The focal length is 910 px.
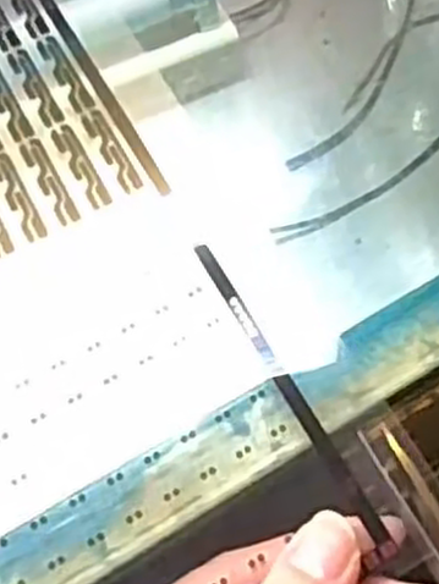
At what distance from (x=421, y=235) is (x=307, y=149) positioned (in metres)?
0.08

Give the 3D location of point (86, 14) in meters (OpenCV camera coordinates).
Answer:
(-0.065, -0.137, 0.449)

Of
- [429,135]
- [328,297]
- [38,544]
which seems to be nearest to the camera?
[38,544]

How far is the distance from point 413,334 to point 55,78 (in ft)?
0.47

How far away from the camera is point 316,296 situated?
431 mm

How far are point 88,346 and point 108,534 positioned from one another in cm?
5.0

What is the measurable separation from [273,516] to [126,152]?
11.9cm

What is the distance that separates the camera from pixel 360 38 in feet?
1.69

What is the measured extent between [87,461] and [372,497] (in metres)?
0.07

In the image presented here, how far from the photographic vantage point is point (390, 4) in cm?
52.7

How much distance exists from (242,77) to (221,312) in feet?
0.87

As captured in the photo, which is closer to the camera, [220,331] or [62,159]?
[220,331]

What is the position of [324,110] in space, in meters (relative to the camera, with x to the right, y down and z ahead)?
(0.057, -0.099, 0.489)

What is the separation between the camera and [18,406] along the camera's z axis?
0.25m

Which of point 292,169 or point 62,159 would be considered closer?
point 62,159

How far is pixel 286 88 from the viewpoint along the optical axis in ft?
1.62

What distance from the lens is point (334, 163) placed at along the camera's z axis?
47.3cm

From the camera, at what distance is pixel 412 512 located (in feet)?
0.76

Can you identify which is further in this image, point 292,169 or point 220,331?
point 292,169

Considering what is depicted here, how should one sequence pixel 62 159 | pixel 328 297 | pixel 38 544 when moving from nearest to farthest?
pixel 38 544, pixel 62 159, pixel 328 297

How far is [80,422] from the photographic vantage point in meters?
0.25

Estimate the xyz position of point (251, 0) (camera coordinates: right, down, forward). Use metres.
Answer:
(0.018, -0.171, 0.526)

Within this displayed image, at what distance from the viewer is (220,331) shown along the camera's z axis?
10.17 inches
